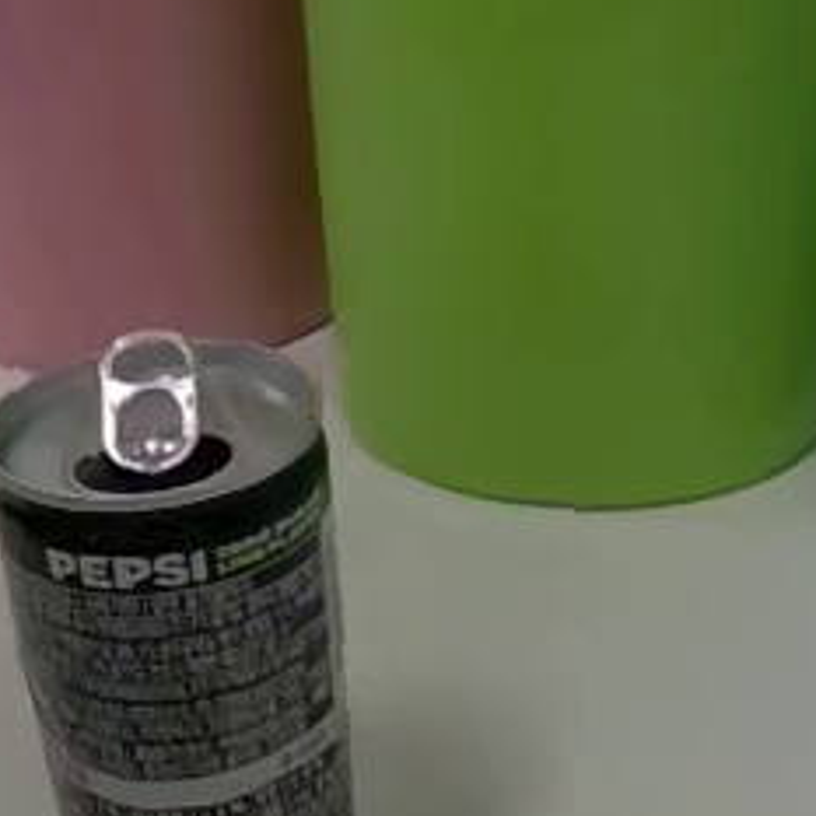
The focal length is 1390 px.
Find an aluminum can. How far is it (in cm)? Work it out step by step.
Location: (176, 691)
Opposite edges: (28, 691), (341, 631)
Size in the image = √((341 - 28)² + (691 - 631)²) = 319 px
Real size ≈ 5.0 cm
Depth = focal length · real size / size in the image = 1390 · 5.0 / 319 = 21.8 cm
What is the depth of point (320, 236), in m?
0.456
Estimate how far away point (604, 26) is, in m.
0.300
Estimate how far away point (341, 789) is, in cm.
23.9
